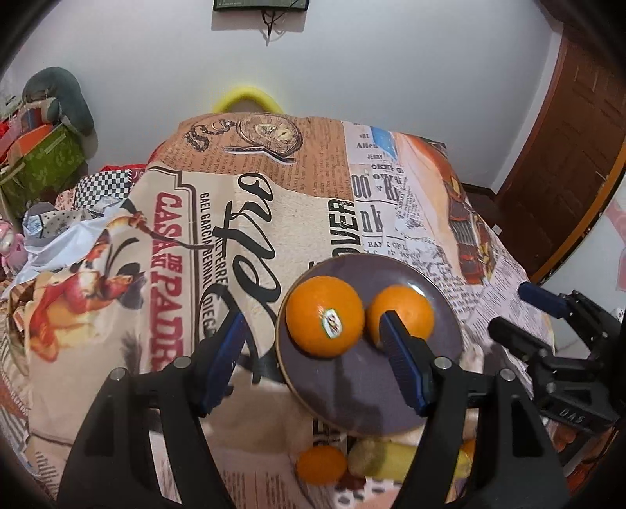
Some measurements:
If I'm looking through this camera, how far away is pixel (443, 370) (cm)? 6.6 cm
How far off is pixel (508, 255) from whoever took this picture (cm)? 36.1 cm
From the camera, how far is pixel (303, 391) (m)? 0.167 m
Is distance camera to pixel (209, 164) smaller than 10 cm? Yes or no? no
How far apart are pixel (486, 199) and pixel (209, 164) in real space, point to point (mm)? 2263 mm
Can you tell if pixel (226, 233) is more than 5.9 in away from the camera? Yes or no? yes
